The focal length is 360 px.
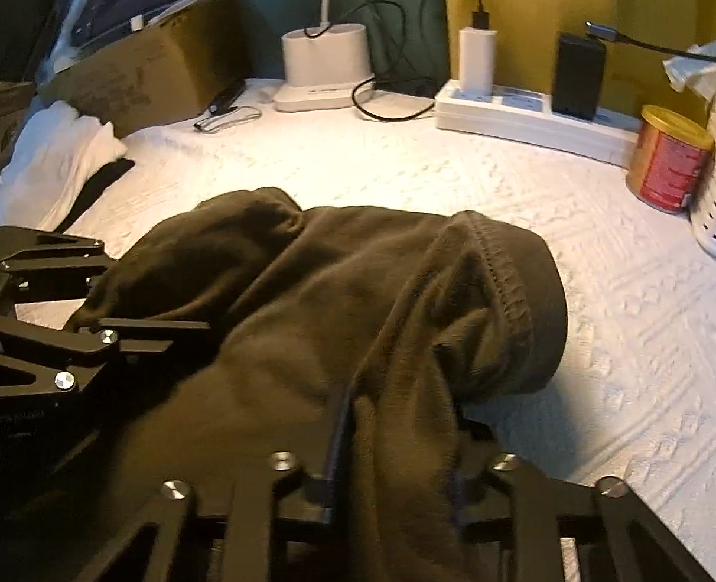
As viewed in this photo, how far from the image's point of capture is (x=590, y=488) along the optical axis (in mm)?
61

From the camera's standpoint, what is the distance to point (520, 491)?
2.46 inches

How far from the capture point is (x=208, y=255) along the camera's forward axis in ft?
0.461

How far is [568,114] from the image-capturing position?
0.742 ft

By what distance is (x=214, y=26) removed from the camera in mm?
343

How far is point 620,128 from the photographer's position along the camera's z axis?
0.704ft

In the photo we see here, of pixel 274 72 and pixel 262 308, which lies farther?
pixel 274 72

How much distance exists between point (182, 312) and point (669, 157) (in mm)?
288

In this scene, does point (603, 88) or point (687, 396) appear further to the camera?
point (603, 88)

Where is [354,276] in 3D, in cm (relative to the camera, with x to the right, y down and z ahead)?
(-0.1, -0.5, 13.3)

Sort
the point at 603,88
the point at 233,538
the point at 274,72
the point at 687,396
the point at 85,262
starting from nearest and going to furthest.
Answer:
1. the point at 233,538
2. the point at 687,396
3. the point at 85,262
4. the point at 603,88
5. the point at 274,72

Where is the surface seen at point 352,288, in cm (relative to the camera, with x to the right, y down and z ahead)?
(-0.2, -0.1, 13.2)

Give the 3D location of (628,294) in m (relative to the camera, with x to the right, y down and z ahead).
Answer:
(0.133, 0.001, 0.143)

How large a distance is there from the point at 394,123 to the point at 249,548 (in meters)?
0.306

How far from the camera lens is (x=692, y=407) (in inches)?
3.86

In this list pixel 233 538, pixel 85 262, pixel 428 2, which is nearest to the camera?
pixel 233 538

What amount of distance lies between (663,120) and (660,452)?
0.667 ft

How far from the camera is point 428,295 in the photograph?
0.110m

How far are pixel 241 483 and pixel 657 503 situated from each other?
136 millimetres

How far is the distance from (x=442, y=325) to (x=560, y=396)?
0.061 m

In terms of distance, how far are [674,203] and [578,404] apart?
0.582 feet

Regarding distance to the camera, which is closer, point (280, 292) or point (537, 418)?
point (537, 418)

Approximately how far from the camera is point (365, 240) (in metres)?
0.147
